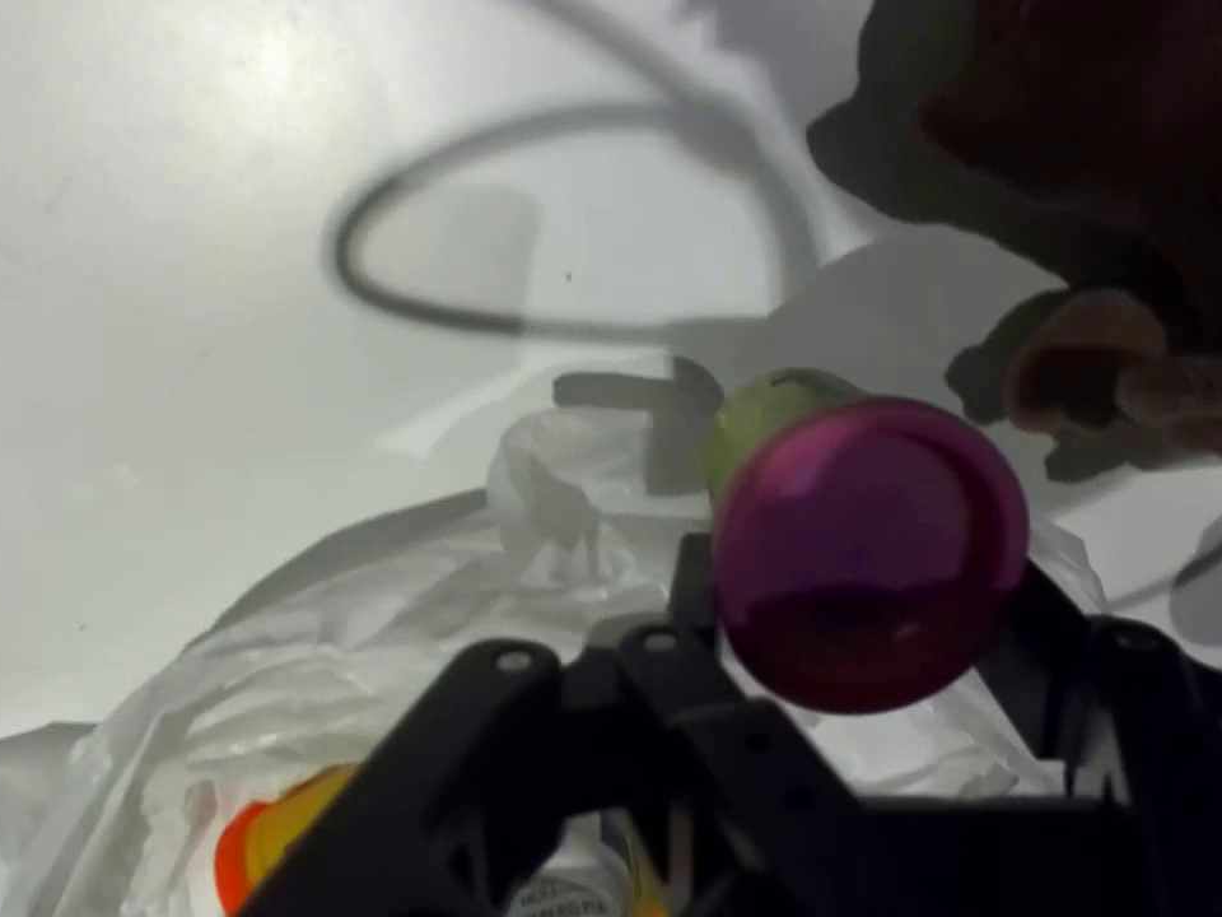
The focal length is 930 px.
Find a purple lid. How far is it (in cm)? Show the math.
Location: (873, 517)
Endpoints: (871, 399), (871, 711)
Apparent span = 711 - 399 = 312 px
Real span: about 5.0 cm
Distance = focal length * real span / apparent span = 930 * 5.0 / 312 = 14.9 cm
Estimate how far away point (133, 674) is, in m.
0.27
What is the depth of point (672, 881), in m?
0.11
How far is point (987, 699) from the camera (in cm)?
25.3
